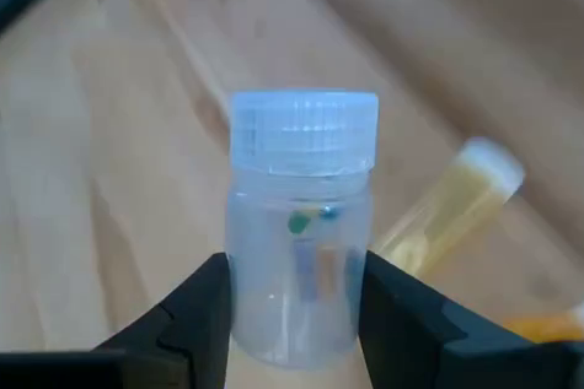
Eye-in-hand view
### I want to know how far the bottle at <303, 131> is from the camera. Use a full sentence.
In camera coordinates, the bottle at <303, 131> has a depth of 3.2 inches.

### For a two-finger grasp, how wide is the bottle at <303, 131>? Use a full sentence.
Side to side, the width of the bottle at <303, 131> is about 1.3 inches.

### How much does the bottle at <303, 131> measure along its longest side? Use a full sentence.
The maximum extent of the bottle at <303, 131> is roughly 2.4 inches.

